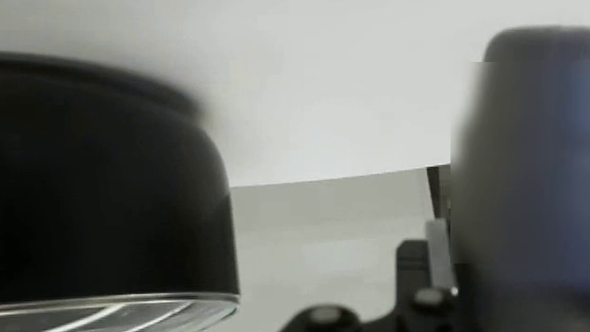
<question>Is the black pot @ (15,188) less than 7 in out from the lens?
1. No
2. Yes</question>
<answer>1</answer>
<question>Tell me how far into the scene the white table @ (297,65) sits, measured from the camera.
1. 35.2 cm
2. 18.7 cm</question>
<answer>1</answer>
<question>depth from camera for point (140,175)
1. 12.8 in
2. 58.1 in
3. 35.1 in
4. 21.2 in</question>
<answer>1</answer>
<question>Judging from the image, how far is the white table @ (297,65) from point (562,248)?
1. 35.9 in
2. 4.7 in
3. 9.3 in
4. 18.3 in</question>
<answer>3</answer>
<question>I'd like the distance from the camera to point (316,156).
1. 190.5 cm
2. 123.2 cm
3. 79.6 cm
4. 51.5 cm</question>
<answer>4</answer>
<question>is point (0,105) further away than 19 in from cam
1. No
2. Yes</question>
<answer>1</answer>
